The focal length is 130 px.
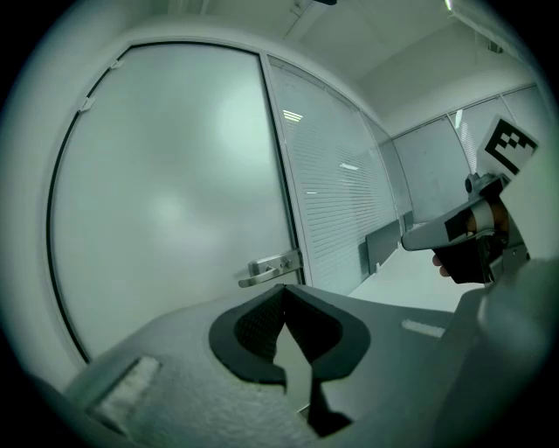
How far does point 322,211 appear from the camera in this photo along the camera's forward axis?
0.554 meters

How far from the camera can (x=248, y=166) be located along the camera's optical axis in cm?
42.1

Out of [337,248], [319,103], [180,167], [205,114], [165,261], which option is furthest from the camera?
[319,103]

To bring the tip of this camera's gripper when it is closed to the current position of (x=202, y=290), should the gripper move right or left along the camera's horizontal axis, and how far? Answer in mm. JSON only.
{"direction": "left", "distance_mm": 221}

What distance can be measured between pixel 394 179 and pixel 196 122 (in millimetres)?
1818

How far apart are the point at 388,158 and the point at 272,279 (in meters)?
1.839

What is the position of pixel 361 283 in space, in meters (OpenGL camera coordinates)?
(0.454, -0.346, -0.640)

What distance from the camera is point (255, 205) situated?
1.377 feet

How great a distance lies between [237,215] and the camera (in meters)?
0.384

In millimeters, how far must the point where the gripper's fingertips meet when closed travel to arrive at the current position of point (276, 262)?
310

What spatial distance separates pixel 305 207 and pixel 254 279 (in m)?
0.304

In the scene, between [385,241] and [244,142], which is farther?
[385,241]

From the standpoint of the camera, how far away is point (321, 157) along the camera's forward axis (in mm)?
610

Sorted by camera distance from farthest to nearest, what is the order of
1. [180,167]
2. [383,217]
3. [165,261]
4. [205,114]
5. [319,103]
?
[383,217] > [319,103] > [205,114] > [180,167] > [165,261]

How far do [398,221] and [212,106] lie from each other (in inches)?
58.79

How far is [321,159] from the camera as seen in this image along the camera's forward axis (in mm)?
607

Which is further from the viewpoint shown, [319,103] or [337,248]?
[319,103]

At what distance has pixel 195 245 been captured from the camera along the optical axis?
12.35 inches

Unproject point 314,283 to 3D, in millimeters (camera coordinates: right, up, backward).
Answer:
(126, -230, -455)

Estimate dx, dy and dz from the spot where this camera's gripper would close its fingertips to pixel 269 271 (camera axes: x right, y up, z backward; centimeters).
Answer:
(-4.0, -8.7, -24.8)

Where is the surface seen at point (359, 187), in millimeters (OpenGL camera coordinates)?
(500, 218, -754)

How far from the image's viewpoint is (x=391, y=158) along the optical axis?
4.430ft

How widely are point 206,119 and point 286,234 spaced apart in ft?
1.657

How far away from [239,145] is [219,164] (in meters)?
0.108

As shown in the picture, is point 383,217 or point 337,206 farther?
point 383,217

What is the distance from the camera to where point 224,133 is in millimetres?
388

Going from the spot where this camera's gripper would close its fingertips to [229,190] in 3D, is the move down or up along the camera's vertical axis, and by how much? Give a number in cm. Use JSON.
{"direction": "up", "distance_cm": 15.0}
